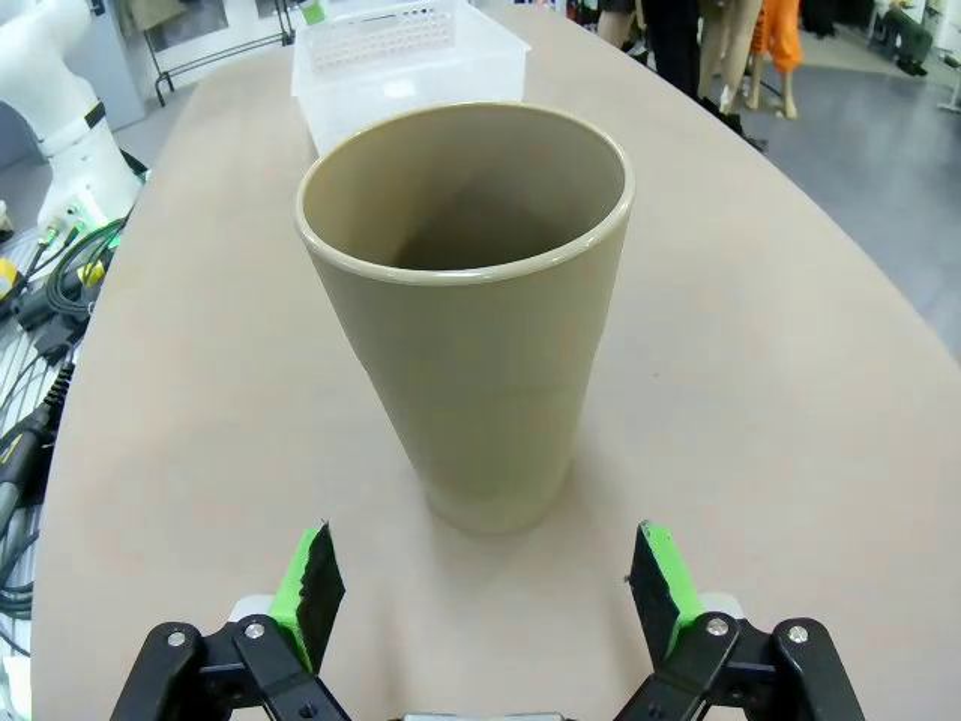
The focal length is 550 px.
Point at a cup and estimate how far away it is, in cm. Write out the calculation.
Position in the image: (461, 229)
Edge pixels: (424, 111), (573, 434)
Apparent size = sqrt((573 - 424)^2 + (434 - 111)^2) = 356 px
True size: about 11.9 cm
Distance = focal length * true size / apparent size = 550 * 11.9 / 356 = 18.4 cm
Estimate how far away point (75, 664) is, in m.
0.194
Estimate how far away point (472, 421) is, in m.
0.153
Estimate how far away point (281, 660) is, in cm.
8.1
